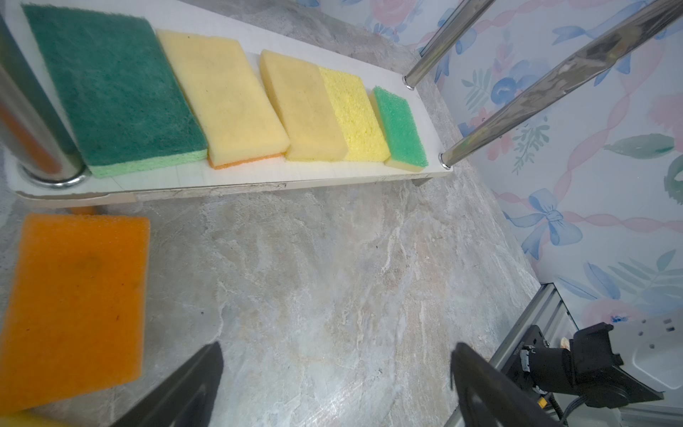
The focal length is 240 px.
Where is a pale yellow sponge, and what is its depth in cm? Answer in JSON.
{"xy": [217, 77], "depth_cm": 21.0}
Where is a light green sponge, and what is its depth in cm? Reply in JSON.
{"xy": [390, 105], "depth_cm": 34.9}
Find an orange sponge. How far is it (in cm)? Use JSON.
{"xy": [74, 317], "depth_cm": 16.5}
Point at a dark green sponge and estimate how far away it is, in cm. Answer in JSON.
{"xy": [133, 123], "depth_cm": 16.4}
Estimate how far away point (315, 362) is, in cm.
25.1
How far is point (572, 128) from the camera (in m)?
0.56
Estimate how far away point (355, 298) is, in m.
0.30
